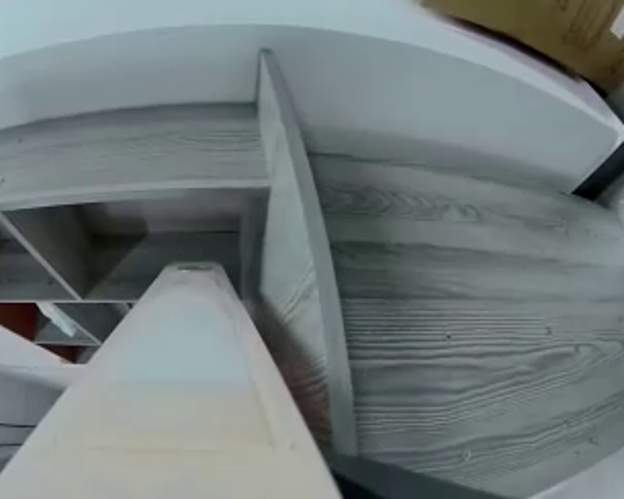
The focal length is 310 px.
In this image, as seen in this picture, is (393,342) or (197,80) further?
(197,80)

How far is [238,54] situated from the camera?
0.289 metres

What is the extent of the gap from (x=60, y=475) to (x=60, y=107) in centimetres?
37.5

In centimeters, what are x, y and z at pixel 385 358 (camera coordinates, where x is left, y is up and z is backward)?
(-6.0, -8.1, -24.4)

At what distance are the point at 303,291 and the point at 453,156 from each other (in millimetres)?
354

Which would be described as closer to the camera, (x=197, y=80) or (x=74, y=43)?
(x=74, y=43)

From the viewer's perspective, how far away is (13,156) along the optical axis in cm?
22.4

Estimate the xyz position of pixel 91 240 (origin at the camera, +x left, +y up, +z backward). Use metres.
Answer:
(0.369, 0.027, -0.440)

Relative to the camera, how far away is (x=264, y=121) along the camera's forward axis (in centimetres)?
28.9

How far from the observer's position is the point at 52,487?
4.1 cm

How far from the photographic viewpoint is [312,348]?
0.523 ft

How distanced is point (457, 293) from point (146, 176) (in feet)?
0.990

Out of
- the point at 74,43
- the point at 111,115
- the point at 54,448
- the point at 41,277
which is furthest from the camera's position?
the point at 41,277

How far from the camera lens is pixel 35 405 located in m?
2.148

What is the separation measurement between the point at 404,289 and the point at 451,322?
0.051 metres

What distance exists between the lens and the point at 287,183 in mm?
220

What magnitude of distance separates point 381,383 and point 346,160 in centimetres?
23.3

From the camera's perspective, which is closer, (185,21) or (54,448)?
(54,448)

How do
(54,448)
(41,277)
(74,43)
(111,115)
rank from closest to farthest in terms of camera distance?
(54,448), (74,43), (111,115), (41,277)

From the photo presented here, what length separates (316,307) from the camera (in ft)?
0.523

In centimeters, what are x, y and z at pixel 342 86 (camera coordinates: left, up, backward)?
(-4.2, 17.7, -34.7)

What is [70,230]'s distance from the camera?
363 millimetres

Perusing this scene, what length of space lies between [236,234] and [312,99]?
26.5 centimetres
